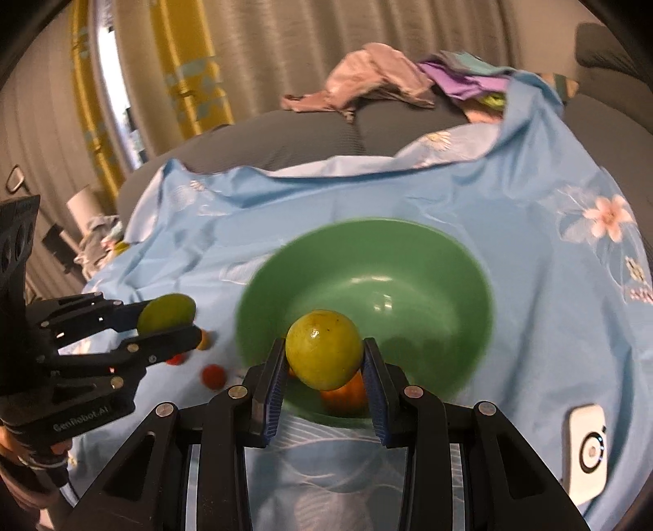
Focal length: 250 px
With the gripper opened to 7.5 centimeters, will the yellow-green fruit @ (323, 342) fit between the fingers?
yes
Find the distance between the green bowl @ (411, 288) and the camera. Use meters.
The camera is 0.264 meters from the green bowl @ (411, 288).
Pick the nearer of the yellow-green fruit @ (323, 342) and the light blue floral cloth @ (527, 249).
The yellow-green fruit, by the look of it.
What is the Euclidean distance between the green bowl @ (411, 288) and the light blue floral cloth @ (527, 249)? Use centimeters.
My estimate is 22.0 centimeters.
